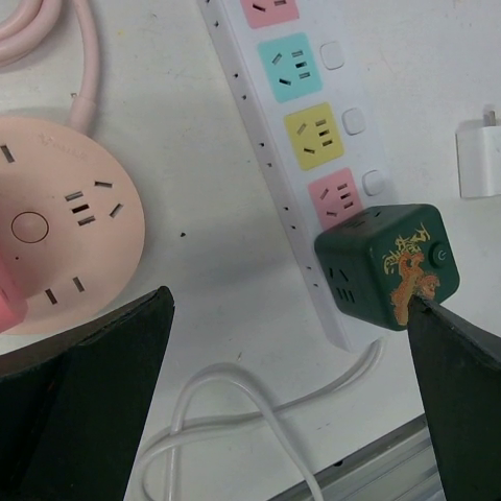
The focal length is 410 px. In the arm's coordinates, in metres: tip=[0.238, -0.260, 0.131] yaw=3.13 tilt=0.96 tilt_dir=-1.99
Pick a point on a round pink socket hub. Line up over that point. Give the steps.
Round pink socket hub: pixel (57, 204)
Where the gripper would land: (200, 275)
Error right in the image: about -0.075 m
Error up in the image: about 0.038 m
Image right, in the arm's axes = (cos(yaw), sin(yaw)) = (cos(3.13), sin(3.13)) = (-1.000, 0.012)
Image up, in the arm's axes = (-sin(yaw), cos(yaw)) = (-0.012, -1.000)
Move = error right * image right + error up * image up = -0.075 * (-1.000, 0.012) + 0.038 * (-0.012, -1.000) = (0.075, -0.039) m
Goal = tip + move = (0.238, -0.260) + (0.075, -0.039) = (0.313, -0.299) m
Length of the move = sqrt(0.075^2 + (-0.039)^2) = 0.085 m
Already lined up (within 0.02 m)? 0.085 >= 0.02, so no
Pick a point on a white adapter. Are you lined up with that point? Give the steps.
White adapter: pixel (491, 150)
Where the gripper would land: (200, 275)
Error right in the image: about 0.222 m
Error up in the image: about 0.097 m
Image right, in the arm's axes = (cos(yaw), sin(yaw)) = (cos(3.13), sin(3.13)) = (-1.000, 0.012)
Image up, in the arm's axes = (-sin(yaw), cos(yaw)) = (-0.012, -1.000)
Move = error right * image right + error up * image up = 0.222 * (-1.000, 0.012) + 0.097 * (-0.012, -1.000) = (-0.223, -0.094) m
Goal = tip + move = (0.238, -0.260) + (-0.223, -0.094) = (0.015, -0.354) m
Length of the move = sqrt((-0.223)^2 + (-0.094)^2) = 0.242 m
Lined up (within 0.02 m)? 0.242 >= 0.02, so no
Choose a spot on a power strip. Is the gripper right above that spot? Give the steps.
Power strip: pixel (289, 65)
Where the gripper would land: (200, 275)
Error right in the image: about 0.042 m
Error up in the image: about 0.124 m
Image right, in the arm's axes = (cos(yaw), sin(yaw)) = (cos(3.13), sin(3.13)) = (-1.000, 0.012)
Image up, in the arm's axes = (-sin(yaw), cos(yaw)) = (-0.012, -1.000)
Move = error right * image right + error up * image up = 0.042 * (-1.000, 0.012) + 0.124 * (-0.012, -1.000) = (-0.043, -0.123) m
Goal = tip + move = (0.238, -0.260) + (-0.043, -0.123) = (0.195, -0.383) m
Length of the move = sqrt((-0.043)^2 + (-0.123)^2) = 0.130 m
Lined up (within 0.02 m)? 0.130 >= 0.02, so no
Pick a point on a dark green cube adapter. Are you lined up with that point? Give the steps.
Dark green cube adapter: pixel (386, 256)
Where the gripper would land: (200, 275)
Error right in the image: about 0.071 m
Error up in the image: about 0.015 m
Image right, in the arm's axes = (cos(yaw), sin(yaw)) = (cos(3.13), sin(3.13)) = (-1.000, 0.012)
Image up, in the arm's axes = (-sin(yaw), cos(yaw)) = (-0.012, -1.000)
Move = error right * image right + error up * image up = 0.071 * (-1.000, 0.012) + 0.015 * (-0.012, -1.000) = (-0.071, -0.014) m
Goal = tip + move = (0.238, -0.260) + (-0.071, -0.014) = (0.167, -0.274) m
Length of the move = sqrt((-0.071)^2 + (-0.014)^2) = 0.072 m
Lined up (within 0.02 m)? 0.072 >= 0.02, so no
